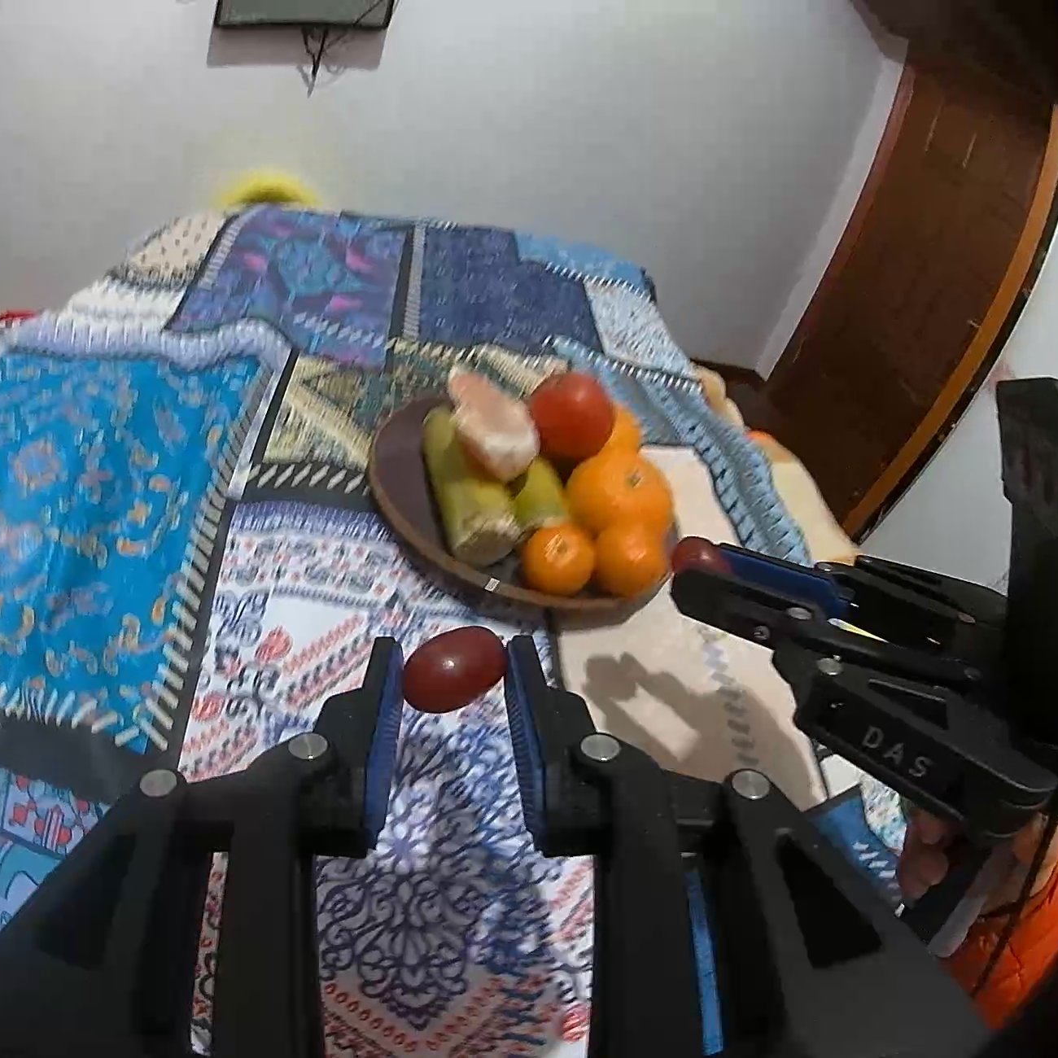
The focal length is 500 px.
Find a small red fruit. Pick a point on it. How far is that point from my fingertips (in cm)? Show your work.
Where the fingertips would meet: at (456, 655), depth ≈ 13.1 cm
Small red fruit: at (454, 668), depth ≈ 11.9 cm
Forward = object depth - fingertip depth = 11.9 - 13.1 = -1.2 cm
Right of the fingertips ≈ -0.1 cm
Down from the fingertips ≈ 0.0 cm
Distance = √(forward² + right² + down²) = √((-1.2)² + (-0.1)² + 0.0²) = 1.2 cm
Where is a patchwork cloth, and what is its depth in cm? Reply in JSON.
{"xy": [48, 504], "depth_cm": 19.0}
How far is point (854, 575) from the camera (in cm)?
14.1
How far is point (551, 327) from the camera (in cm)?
46.3
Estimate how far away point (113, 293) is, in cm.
32.7
